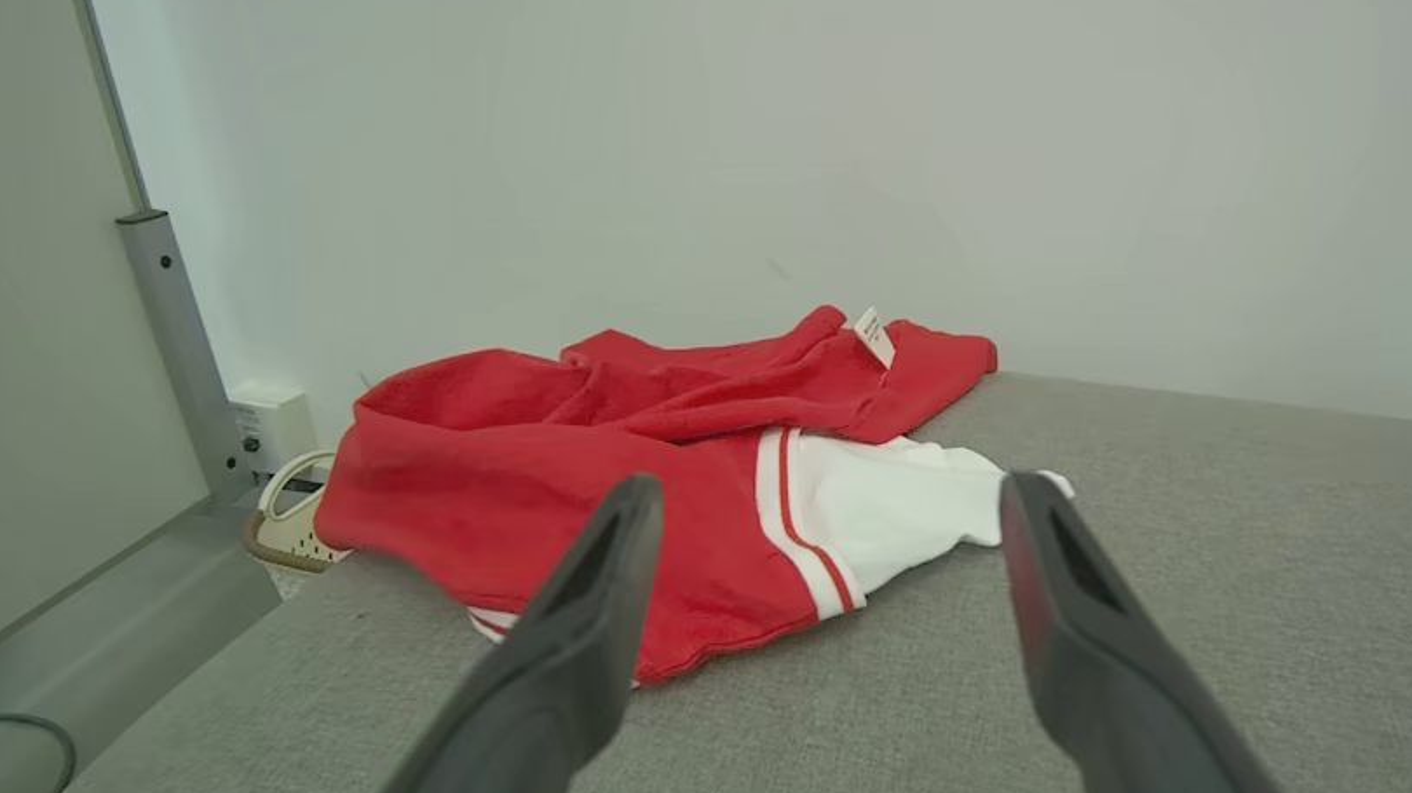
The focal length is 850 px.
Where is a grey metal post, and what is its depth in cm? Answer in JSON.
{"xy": [150, 241], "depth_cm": 74.8}
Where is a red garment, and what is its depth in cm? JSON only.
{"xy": [499, 436], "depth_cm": 31.1}
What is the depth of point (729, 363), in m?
0.450
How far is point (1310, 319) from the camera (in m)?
0.594
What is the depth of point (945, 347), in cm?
49.4
